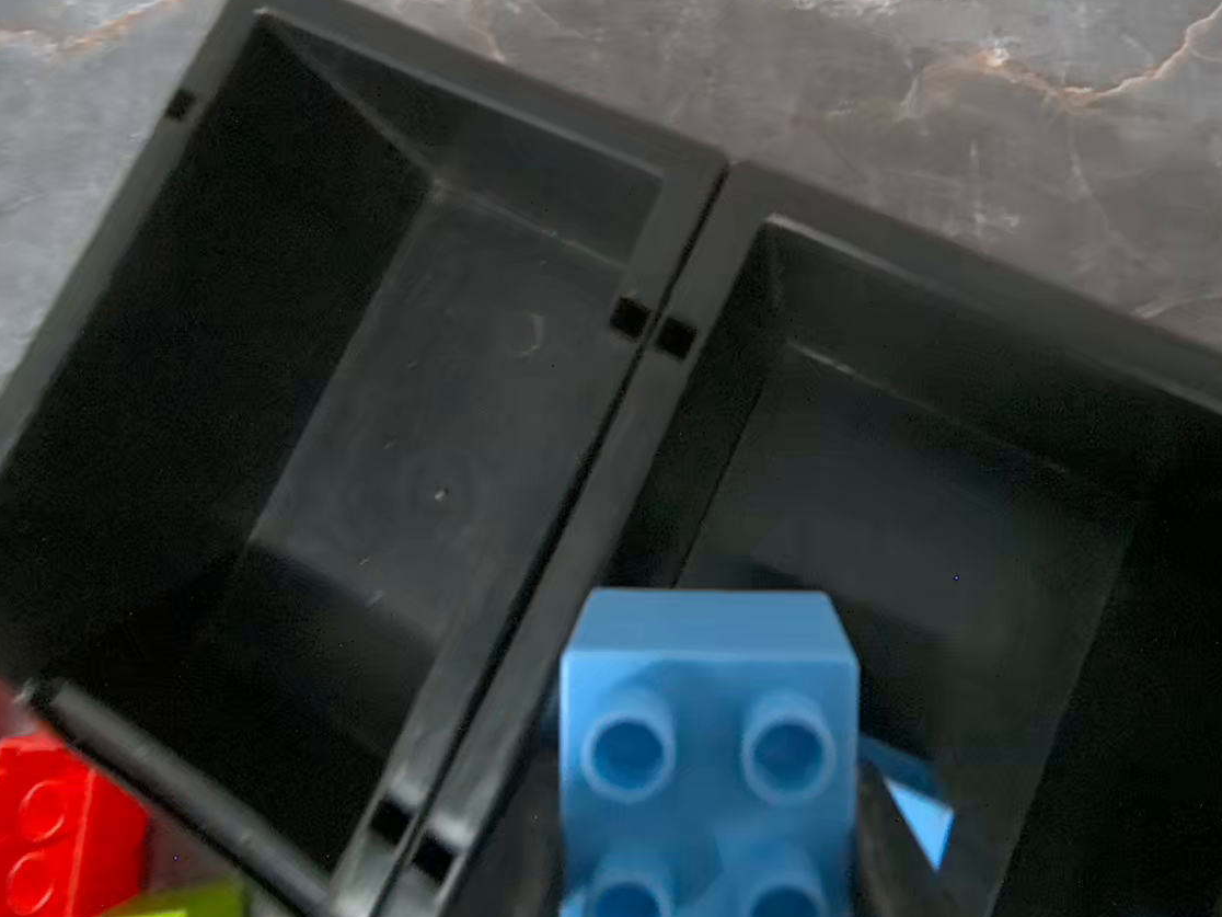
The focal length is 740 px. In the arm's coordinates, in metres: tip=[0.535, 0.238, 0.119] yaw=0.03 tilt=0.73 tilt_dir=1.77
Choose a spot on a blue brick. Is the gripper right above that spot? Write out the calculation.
Blue brick: at (707, 795)
Spot straight below the gripper: (699, 790)
Offset right in the image ≈ 0.003 m
Offset up in the image ≈ 0.004 m
Image right, in the arm's axes = (cos(yaw), sin(yaw)) = (cos(0.03), sin(0.03)) = (1.000, 0.030)
Image up, in the arm's axes = (-sin(yaw), cos(yaw)) = (-0.030, 1.000)
Move = offset right · image right + offset up · image up = 0.003 · (1.000, 0.030) + 0.004 · (-0.030, 1.000) = (0.003, 0.004) m
New position = tip + move = (0.535, 0.238) + (0.003, 0.004) = (0.538, 0.242) m
Length of the move = √(0.003² + 0.004²) = 0.005 m
Lined up (within 0.02 m)? 0.005 < 0.02, so yes
